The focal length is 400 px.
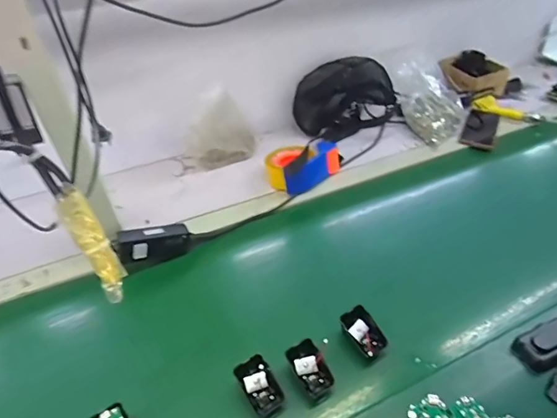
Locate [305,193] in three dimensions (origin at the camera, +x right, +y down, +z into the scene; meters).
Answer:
(0.056, -0.031, 0.821)

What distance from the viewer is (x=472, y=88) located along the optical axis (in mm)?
1053

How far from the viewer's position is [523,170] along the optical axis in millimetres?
991

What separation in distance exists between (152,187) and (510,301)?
120.0 centimetres

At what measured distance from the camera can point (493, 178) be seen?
1.032 m

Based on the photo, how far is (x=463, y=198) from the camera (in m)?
1.117

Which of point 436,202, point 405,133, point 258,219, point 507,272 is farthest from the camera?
point 507,272

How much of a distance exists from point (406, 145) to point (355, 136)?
0.403 ft

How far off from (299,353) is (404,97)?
77.3 cm

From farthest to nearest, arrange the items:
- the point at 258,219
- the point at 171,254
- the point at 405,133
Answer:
the point at 405,133 → the point at 258,219 → the point at 171,254

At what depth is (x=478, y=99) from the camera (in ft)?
3.483

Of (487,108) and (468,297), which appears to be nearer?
(487,108)

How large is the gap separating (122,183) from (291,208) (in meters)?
0.353

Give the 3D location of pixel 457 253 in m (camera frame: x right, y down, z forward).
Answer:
(0.585, 0.145, 1.287)

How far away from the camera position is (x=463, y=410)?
1.615 ft

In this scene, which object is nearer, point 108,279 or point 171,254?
point 108,279

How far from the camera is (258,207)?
2.643 ft

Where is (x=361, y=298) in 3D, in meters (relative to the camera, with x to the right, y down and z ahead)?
(0.284, 0.305, 1.364)

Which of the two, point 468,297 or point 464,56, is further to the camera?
point 468,297

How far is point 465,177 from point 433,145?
0.565 feet

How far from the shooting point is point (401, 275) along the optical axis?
1.356m

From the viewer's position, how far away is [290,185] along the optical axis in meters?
0.814

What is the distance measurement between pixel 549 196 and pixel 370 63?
23.64 inches
